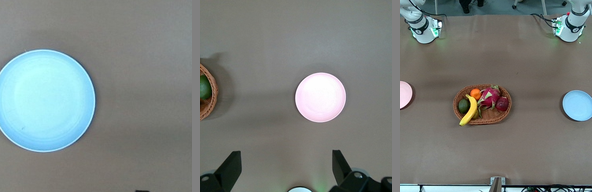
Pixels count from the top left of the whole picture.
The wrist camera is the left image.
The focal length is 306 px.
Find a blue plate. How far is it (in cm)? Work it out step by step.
Position in the image: (42, 101)
Opposite edges: (43, 49), (43, 152)
Span in the image = 152 - 49 = 103 px
True span ≈ 19.8 cm
Distance from the camera = focal length · true span / span in the image = 306 · 19.8 / 103 = 58.8 cm
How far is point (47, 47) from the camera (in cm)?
60.1
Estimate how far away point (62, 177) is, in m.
0.630
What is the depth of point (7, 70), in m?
0.584
